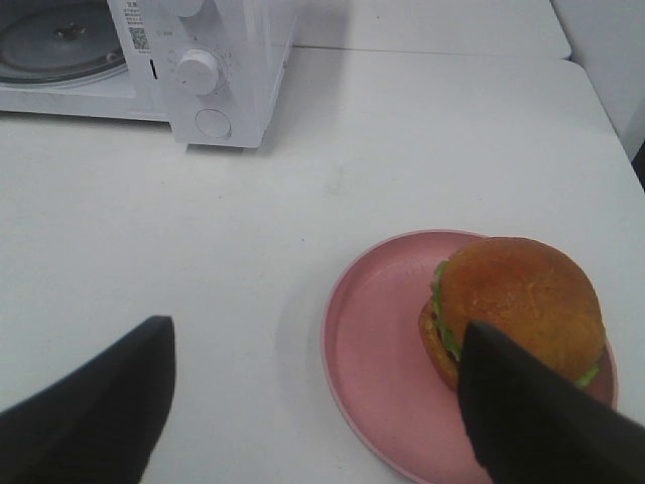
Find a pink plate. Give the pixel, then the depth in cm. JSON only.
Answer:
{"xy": [379, 353], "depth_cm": 37.3}

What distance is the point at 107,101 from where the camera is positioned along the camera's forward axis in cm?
51.3

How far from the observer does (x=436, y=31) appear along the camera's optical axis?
72.0cm

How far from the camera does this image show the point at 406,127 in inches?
22.58

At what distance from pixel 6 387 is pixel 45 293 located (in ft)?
0.270

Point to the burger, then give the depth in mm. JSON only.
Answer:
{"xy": [514, 303], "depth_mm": 295}

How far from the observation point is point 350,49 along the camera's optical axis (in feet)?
2.271

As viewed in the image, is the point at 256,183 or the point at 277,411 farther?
the point at 256,183

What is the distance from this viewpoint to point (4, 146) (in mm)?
559

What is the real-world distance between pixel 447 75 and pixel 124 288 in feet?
1.520

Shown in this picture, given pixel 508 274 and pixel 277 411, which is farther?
pixel 277 411

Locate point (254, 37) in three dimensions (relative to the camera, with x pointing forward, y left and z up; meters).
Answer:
(0.466, 0.063, 0.171)

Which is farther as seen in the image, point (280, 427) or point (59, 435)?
point (280, 427)

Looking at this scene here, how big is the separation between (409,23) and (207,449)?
0.629 m

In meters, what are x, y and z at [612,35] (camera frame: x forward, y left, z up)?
(0.591, -0.336, 0.218)

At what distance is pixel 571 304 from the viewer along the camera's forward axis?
11.47 inches

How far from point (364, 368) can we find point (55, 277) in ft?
0.903

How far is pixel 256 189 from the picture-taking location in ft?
1.667

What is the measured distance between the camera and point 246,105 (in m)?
0.493
